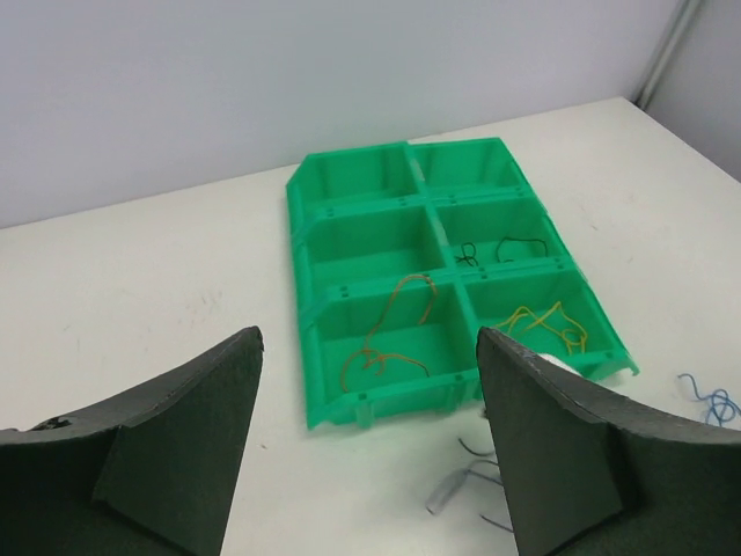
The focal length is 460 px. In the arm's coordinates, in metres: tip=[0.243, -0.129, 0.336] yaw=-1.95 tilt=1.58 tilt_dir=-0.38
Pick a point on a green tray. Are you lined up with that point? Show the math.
Green tray: pixel (382, 214)
Where the gripper would land if lowered vertically: (371, 539)
Offset right in the image: about 0.013 m
Offset up in the image: about 0.334 m
Image right, in the arm's axes = (cos(yaw), sin(yaw)) = (cos(-1.95), sin(-1.95)) = (-0.370, -0.929)
Image up, in the arm's axes = (-sin(yaw), cos(yaw)) = (0.929, -0.370)
Move = offset right * image right + offset up * image up = 0.013 * (-0.370, -0.929) + 0.334 * (0.929, -0.370) = (0.305, -0.136) m
New position = tip + move = (0.243, -0.129) + (0.305, -0.136) = (0.548, -0.265) m
Length of the move = sqrt(0.305^2 + (-0.136)^2) = 0.334 m
Lined up (within 0.02 m)? 0.334 >= 0.02, so no
